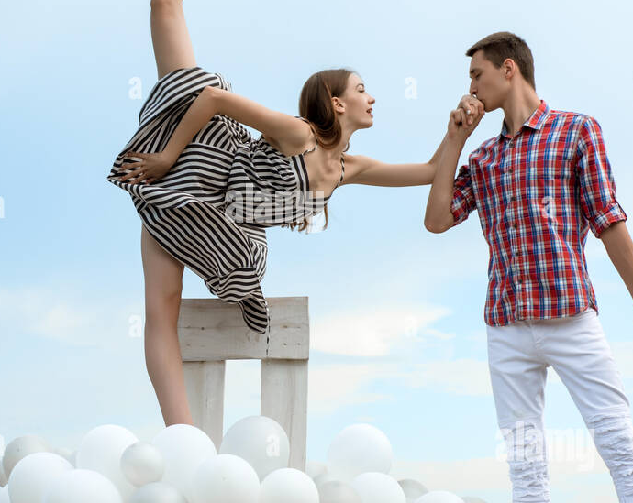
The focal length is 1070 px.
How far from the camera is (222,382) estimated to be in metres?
4.20

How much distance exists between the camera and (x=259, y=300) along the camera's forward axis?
410cm

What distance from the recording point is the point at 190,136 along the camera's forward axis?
13.1 feet

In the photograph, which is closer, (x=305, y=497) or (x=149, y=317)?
(x=305, y=497)

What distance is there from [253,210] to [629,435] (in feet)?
5.25

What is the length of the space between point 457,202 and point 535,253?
0.43 m

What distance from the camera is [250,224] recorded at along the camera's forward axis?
418 cm

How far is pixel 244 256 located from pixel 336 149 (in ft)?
1.92

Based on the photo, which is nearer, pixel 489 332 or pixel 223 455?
pixel 223 455

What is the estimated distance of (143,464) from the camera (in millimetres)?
3385

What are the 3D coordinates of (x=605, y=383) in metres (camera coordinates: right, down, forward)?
(1.01, 0.46, 3.77)

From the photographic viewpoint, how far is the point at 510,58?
4127 millimetres

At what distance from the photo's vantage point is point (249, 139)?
427 centimetres

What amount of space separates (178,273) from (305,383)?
649 millimetres

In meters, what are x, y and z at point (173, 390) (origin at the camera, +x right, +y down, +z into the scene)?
(-0.53, 0.52, 3.97)

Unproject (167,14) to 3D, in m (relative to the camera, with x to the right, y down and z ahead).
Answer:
(-0.57, -0.91, 4.07)

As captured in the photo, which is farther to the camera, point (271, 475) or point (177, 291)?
point (177, 291)

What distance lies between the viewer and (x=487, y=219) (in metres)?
4.03

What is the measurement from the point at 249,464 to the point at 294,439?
0.49m

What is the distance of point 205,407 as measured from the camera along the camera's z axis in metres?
4.17

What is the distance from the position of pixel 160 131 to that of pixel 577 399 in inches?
71.8
